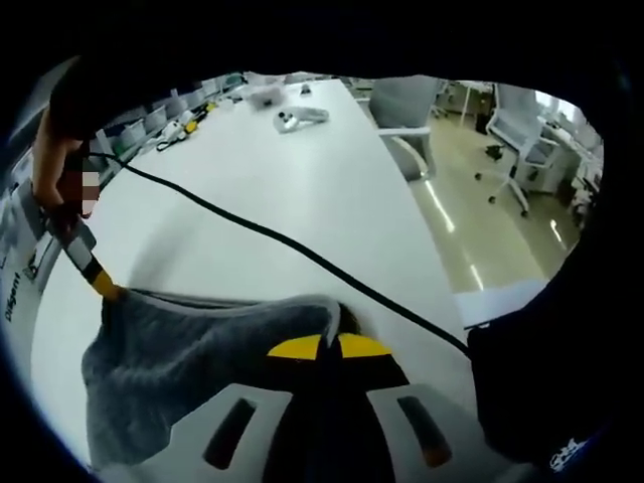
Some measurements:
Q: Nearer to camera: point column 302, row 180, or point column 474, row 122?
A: point column 302, row 180
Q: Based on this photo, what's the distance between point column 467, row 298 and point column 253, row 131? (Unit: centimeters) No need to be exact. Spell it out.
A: fifty-nine centimetres
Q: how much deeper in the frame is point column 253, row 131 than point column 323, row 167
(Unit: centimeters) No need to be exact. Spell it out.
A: nineteen centimetres
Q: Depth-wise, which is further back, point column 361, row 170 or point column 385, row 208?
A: point column 361, row 170
